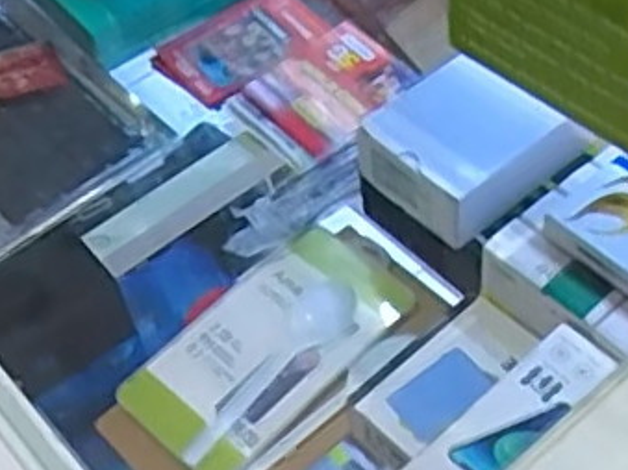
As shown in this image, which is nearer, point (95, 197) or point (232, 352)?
point (232, 352)

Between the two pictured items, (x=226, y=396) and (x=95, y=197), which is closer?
(x=226, y=396)

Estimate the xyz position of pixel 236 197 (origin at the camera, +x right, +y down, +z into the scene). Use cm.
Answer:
(-5.3, -2.6, 72.3)

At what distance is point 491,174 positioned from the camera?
1.866ft

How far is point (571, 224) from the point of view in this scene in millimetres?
536

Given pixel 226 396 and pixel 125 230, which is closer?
pixel 226 396

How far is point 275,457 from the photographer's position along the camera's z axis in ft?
1.87

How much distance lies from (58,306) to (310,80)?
0.26 m

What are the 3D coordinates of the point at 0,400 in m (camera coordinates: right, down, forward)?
(-0.097, 0.051, 0.327)

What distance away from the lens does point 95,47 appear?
2.516 ft

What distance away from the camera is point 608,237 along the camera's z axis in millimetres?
532

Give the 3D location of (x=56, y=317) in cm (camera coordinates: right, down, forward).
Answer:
(-14.0, 4.5, 57.6)

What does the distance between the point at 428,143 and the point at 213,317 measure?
163mm

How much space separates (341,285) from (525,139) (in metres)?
0.14

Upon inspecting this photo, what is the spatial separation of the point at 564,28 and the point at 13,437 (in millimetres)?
216

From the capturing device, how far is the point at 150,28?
30.96 inches

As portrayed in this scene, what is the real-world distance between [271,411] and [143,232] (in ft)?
0.57

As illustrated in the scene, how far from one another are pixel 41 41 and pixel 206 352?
0.998 ft

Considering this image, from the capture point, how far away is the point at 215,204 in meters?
0.71

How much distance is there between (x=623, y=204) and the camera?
0.54 metres

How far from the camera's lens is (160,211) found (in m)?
0.70
